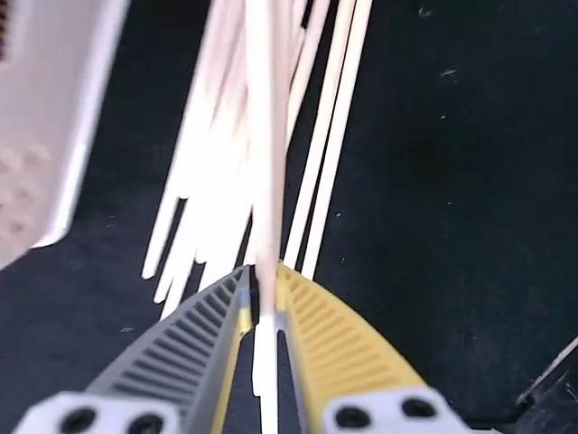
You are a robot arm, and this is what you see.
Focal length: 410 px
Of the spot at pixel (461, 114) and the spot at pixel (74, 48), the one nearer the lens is the spot at pixel (74, 48).
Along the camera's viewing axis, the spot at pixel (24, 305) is 0.228m out.
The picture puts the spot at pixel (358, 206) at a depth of 0.194m.
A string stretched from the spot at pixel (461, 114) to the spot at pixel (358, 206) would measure 0.059m.
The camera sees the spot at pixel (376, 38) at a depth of 0.169m.
